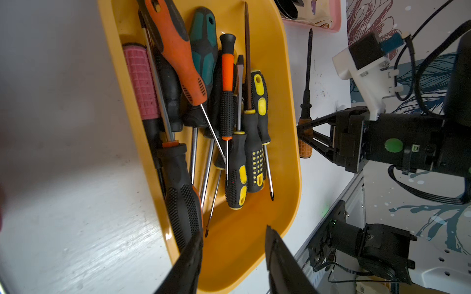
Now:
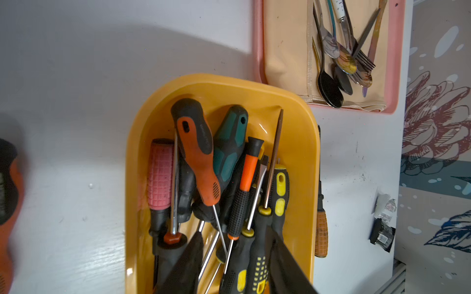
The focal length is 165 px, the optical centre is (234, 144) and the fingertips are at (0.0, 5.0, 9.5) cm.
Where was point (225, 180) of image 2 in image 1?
[208, 84]
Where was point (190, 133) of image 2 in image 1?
[162, 11]
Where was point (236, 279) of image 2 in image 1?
[238, 174]
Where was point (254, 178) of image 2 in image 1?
[234, 77]
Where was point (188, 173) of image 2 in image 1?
[170, 78]
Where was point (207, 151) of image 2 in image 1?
[184, 37]
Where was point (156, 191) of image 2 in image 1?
[141, 98]
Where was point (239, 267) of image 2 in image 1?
[238, 164]
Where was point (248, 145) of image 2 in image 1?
[221, 47]
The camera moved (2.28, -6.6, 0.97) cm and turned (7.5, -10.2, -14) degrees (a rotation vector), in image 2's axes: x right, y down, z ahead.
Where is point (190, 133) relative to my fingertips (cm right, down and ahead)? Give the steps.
Match in image 1: (162, 11)
Lens distortion: small
Without the rotation = (162, 11) rotated by (-7.5, 10.2, 14) degrees = (226, 40)
Disparity in y = 40 - 133 = -93 px
Pixels from centre = 40 - 144 = -104 px
Depth = (focal length * move down - pixels from centre * move ahead) / disparity = (165 * (-6.6) - (-104) * 0.97) / (-93) = (-1089 - (-100.88)) / (-93) = -988.12 / (-93) = 10.6 cm
Right of the camera = (x - centre x) * depth / focal length = (190 - 234) * 10.6 / 165 = -2.8 cm
Down from the camera = (y - centre y) * depth / focal length = (133 - 144) * 10.6 / 165 = -0.7 cm
From the fingertips = (right, down, depth) - fingertips = (-2.8, -0.7, 10.6) - (0.0, 5.0, 9.5) = (-2.8, -5.7, 1.1) cm
Between the fingers? no
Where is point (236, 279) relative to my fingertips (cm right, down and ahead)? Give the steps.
Match in image 1: (238, 174)
Lens distortion: small, but non-square pixels can throw off triangulation
Estimated depth ~ 16.2 cm
Right of the camera ~ 0.3 cm
Down from the camera ~ 12.4 cm
From the fingertips = (right, down, depth) - fingertips = (0.3, 12.4, 16.2) - (0.0, 5.0, 9.5) = (0.3, 7.4, 6.7) cm
Between the fingers? no
